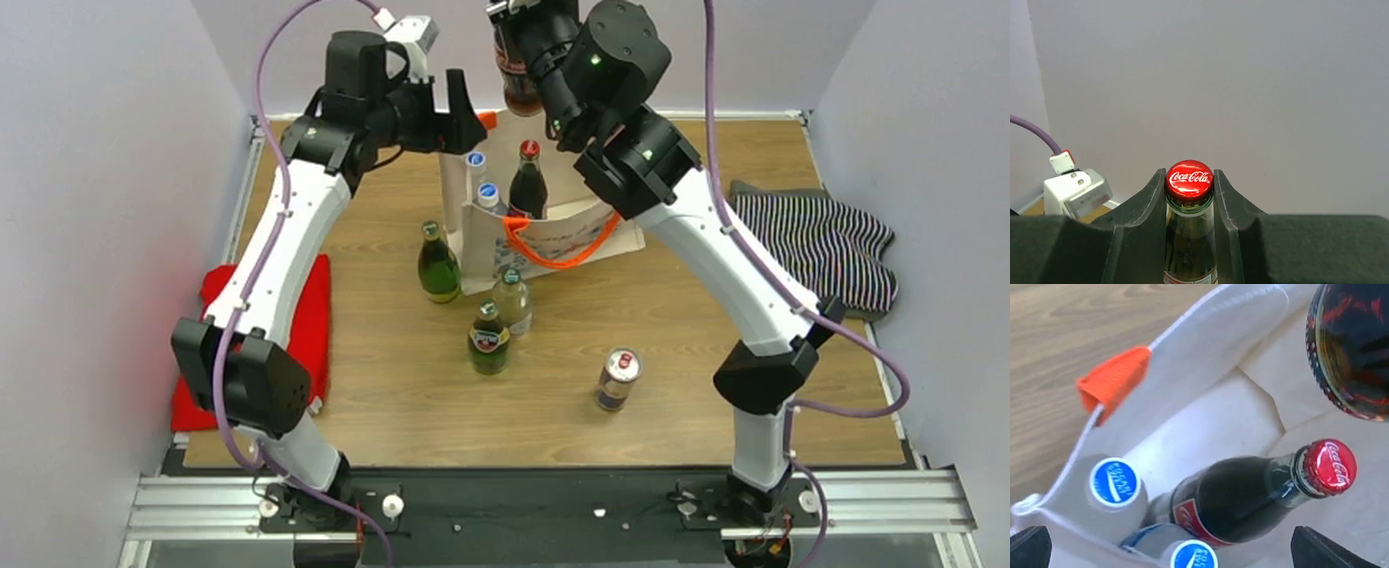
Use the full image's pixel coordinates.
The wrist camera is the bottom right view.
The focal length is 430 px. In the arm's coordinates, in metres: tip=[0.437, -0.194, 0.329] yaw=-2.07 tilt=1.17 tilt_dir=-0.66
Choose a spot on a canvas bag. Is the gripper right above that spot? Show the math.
Canvas bag: at (1273, 375)
Going straight down, the gripper lands at: (1128, 553)
Gap right in the picture ≈ 0.190 m
Gap up in the picture ≈ 0.215 m
Picture right, in the arm's axes = (cos(yaw), sin(yaw)) = (cos(-2.07), sin(-2.07)) = (-0.479, -0.878)
Picture up, in the arm's axes = (-sin(yaw), cos(yaw)) = (0.878, -0.479)
Move = gap right × picture right + gap up × picture up = 0.190 × (-0.479, -0.878) + 0.215 × (0.878, -0.479) = (0.098, -0.270) m
New position = tip + move = (0.437, -0.194) + (0.098, -0.270) = (0.535, -0.464) m
Length of the move = √(0.098² + (-0.270)²) = 0.287 m
Lined up (within 0.02 m)? 0.287 ≥ 0.02, so no
